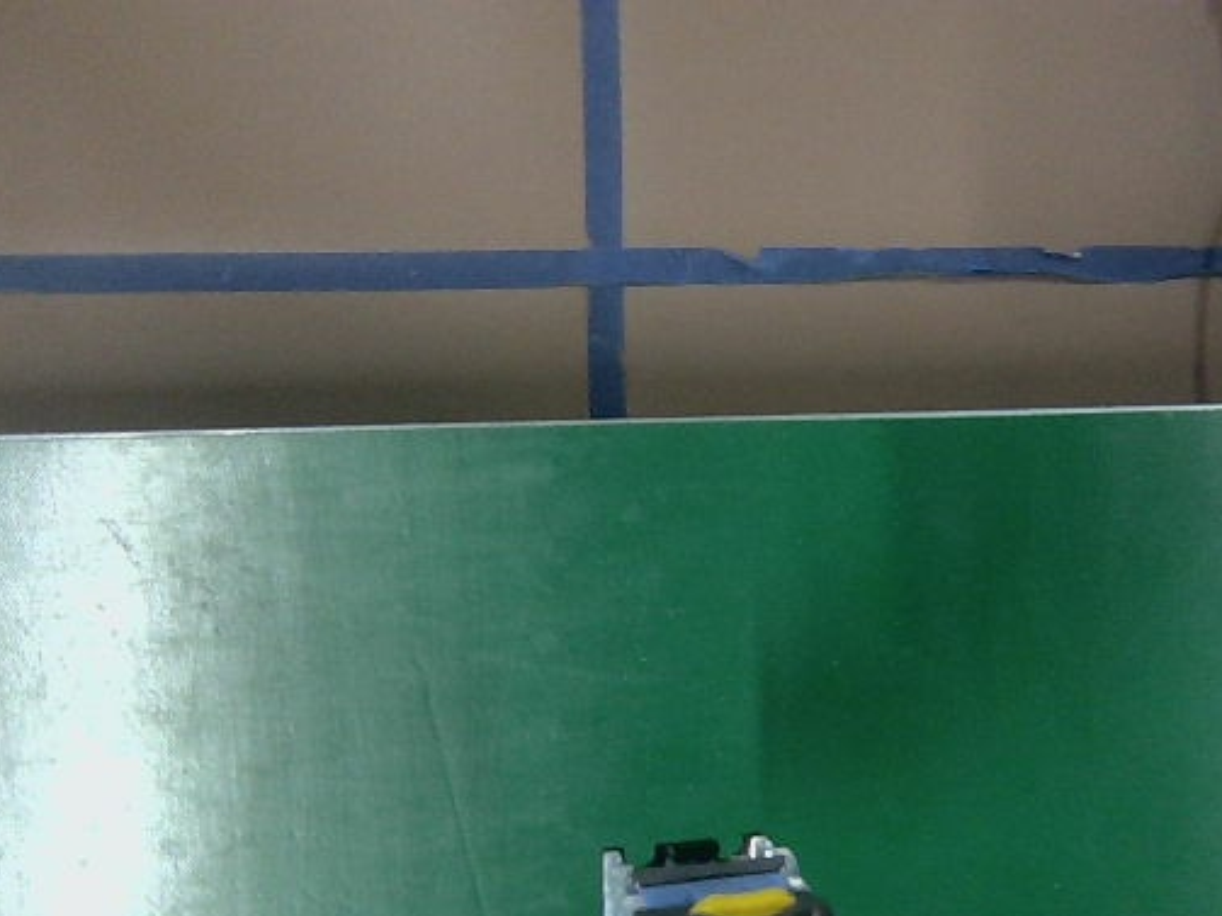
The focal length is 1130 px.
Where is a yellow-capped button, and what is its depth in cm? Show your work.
Pixel: (754, 905)
Edges: (691, 914), (792, 902)
Size in the image = √((792 - 691)² + (914 - 902)²) = 102 px
Real size ≈ 1.5 cm
Depth = focal length × real size / size in the image = 1130 × 1.5 / 102 = 16.6 cm
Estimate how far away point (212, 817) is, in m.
0.249
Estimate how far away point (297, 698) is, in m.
0.247
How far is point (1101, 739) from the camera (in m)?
0.261
